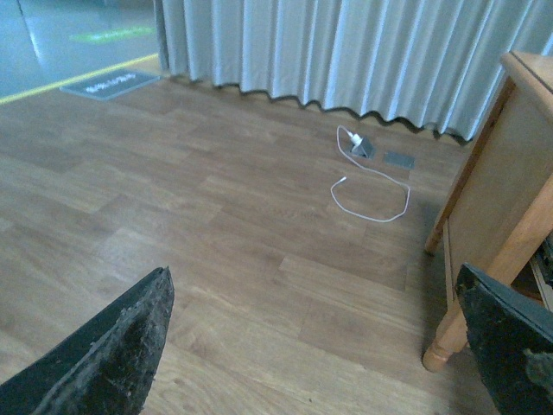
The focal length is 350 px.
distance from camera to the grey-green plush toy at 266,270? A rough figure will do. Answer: I can't see the grey-green plush toy here.
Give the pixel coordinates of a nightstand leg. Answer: 445,336
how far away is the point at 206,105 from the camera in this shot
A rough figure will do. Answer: around 1.7 m
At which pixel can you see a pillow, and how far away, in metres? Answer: No pillow in view, so I can't say.
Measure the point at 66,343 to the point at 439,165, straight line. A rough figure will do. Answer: around 1.5 m
